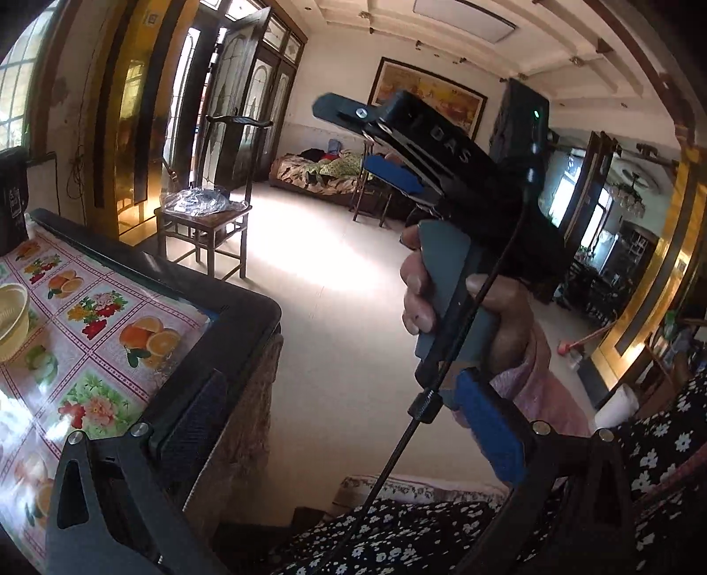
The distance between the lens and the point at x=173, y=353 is 29 cm.
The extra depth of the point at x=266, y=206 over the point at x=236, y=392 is 273 cm.
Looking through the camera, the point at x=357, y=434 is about 104 cm away.
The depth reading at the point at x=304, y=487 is 78 cm.
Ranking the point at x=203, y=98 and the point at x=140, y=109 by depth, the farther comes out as the point at x=203, y=98.
